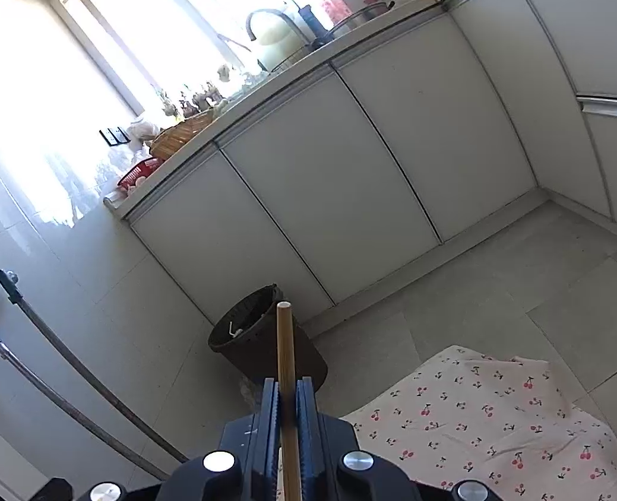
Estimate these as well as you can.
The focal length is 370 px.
How much further from the camera does the spot at pixel (165, 46) appear to be than the spot at pixel (31, 375)?
1014 millimetres
More than 2000 millimetres between the camera and the spot at pixel (341, 177)?
no
What is the range offset of the spot at pixel (233, 224) behind the spot at pixel (95, 412)?
476 millimetres
